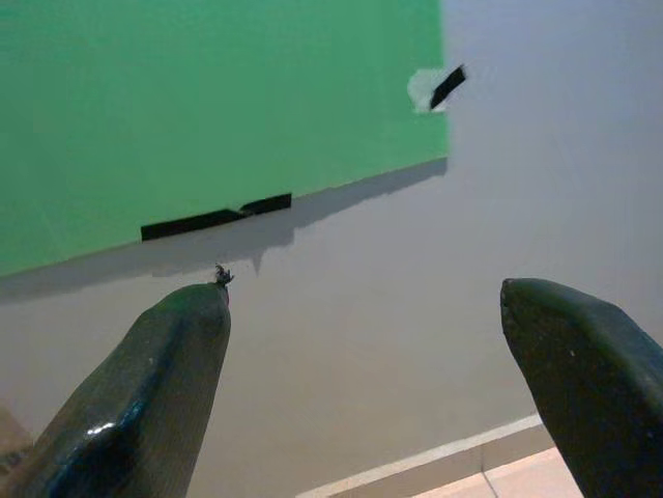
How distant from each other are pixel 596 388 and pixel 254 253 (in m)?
0.48

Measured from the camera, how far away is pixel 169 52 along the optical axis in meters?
0.40

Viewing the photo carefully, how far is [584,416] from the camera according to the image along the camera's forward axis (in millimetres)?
70

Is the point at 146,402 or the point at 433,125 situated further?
the point at 433,125

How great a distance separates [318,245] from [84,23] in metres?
0.33

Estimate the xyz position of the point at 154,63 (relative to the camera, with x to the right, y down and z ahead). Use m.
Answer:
(-0.175, -0.178, 0.405)

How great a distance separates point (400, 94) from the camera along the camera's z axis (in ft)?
1.52

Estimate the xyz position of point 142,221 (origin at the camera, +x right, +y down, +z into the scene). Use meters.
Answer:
(-0.217, -0.030, 0.473)

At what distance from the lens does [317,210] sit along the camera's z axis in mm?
518

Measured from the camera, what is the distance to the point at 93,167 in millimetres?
437

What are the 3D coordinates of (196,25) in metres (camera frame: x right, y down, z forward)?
(-0.132, -0.211, 0.398)

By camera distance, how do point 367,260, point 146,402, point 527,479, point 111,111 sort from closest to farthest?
1. point 146,402
2. point 111,111
3. point 367,260
4. point 527,479

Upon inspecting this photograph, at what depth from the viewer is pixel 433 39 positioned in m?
0.44

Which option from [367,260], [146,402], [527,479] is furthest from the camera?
[527,479]

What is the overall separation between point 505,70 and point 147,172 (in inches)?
16.31

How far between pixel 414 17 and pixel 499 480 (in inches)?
32.23

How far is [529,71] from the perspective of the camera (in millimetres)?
488

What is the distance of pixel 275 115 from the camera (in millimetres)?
447

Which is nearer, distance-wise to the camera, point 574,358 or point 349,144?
point 574,358

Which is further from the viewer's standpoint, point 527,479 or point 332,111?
point 527,479

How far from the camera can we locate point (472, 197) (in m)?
0.55

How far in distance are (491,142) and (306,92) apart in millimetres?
238

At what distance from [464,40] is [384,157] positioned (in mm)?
148
